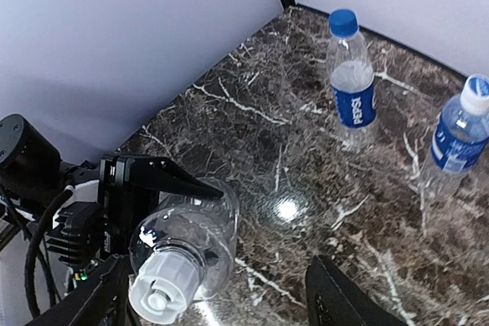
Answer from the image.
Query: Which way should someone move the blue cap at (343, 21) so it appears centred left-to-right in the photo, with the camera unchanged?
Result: left
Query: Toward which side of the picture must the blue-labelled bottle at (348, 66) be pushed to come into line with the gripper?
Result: left
